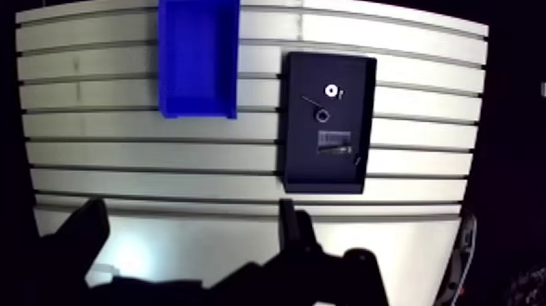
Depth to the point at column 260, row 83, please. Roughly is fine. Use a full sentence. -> The point at column 260, row 83 appears at a camera distance of 51 centimetres.
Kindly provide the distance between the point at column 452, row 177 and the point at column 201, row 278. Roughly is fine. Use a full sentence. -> Going straight from the point at column 452, row 177 to the point at column 201, row 278 covers 49 centimetres.
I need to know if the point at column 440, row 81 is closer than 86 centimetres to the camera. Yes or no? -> Yes.
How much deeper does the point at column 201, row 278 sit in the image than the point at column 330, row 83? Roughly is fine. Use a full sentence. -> The depth of the point at column 201, row 278 exceeds that of the point at column 330, row 83 by 8 centimetres.
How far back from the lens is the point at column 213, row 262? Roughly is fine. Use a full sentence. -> The point at column 213, row 262 sits 59 centimetres from the camera.
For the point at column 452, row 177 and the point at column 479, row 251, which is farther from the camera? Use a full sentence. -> Comparing how far the point at column 452, row 177 and the point at column 479, row 251 are from the camera, the farther is the point at column 479, row 251.
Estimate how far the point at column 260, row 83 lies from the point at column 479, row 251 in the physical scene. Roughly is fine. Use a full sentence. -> The vector from the point at column 479, row 251 to the point at column 260, row 83 has a length of 183 centimetres.
